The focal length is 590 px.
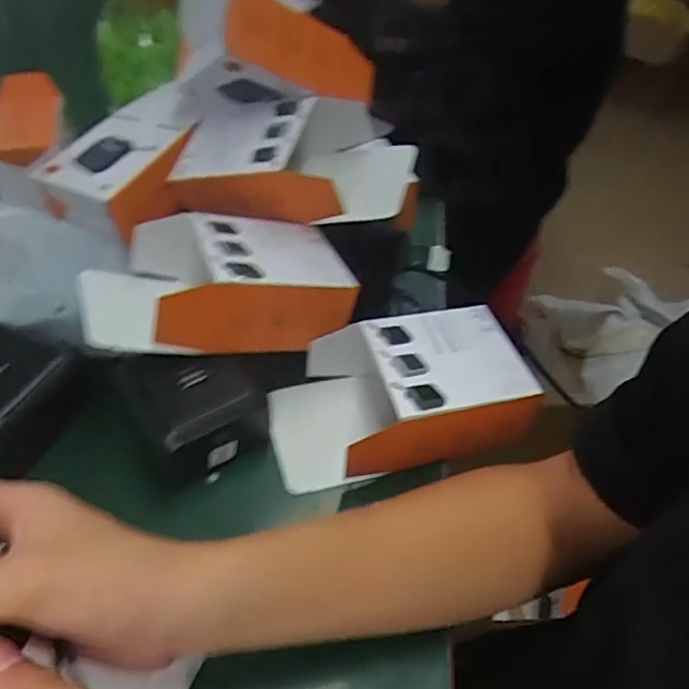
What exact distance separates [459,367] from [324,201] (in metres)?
0.169

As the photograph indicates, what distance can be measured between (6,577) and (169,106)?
1.389 feet

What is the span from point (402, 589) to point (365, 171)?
0.419 meters

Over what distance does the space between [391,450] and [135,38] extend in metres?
0.485

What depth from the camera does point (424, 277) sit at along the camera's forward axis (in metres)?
0.584

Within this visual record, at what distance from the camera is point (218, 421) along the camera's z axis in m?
0.407

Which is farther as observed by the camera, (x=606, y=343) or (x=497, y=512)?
(x=606, y=343)

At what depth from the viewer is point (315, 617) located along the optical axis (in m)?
0.304

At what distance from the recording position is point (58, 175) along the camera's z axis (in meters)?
0.514

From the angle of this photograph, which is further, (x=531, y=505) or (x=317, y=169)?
(x=317, y=169)

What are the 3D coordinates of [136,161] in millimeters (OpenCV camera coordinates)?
(-178, -157, 509)

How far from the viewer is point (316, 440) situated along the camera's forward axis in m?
0.461

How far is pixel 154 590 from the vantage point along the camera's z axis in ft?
0.861

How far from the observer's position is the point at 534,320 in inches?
58.71

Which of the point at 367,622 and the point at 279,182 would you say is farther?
the point at 279,182

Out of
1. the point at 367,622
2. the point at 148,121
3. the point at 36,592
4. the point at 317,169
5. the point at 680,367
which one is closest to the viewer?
the point at 36,592

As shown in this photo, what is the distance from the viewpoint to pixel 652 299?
5.646ft

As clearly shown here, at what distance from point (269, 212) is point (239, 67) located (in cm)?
11.4

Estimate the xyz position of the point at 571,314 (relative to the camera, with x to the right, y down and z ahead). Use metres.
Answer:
(0.572, -0.075, 1.495)

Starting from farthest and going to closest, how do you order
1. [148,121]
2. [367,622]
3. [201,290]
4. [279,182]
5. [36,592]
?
[148,121] > [279,182] > [201,290] > [367,622] > [36,592]

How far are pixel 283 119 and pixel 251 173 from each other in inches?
2.51

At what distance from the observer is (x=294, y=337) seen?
451 mm

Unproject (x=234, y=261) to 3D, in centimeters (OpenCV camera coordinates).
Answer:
(-7.8, -5.9, 42.3)
